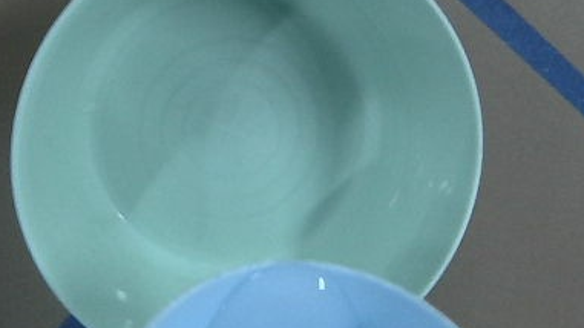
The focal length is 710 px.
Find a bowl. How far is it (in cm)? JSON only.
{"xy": [252, 94], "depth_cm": 21.5}
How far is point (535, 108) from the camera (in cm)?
23.2
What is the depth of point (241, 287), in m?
0.142
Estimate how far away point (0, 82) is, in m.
0.207
